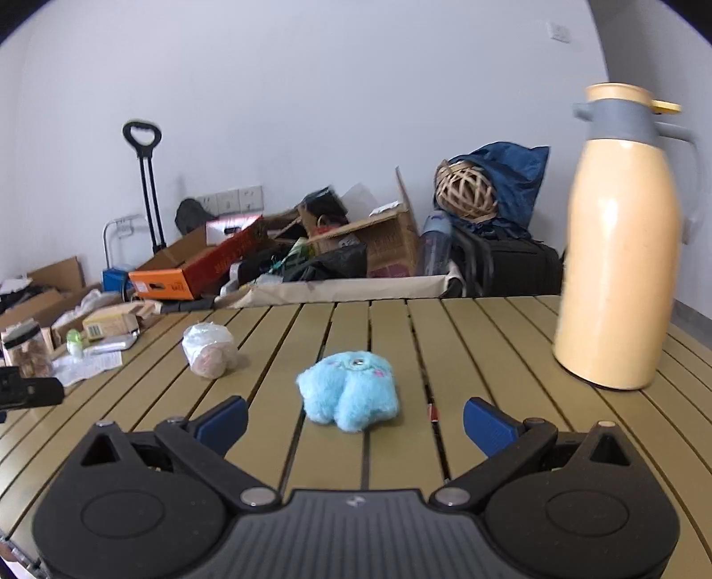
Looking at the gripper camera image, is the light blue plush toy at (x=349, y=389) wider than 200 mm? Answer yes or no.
no
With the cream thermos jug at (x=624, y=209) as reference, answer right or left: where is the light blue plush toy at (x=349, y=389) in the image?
left
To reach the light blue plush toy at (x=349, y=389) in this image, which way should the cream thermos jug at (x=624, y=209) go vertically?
down
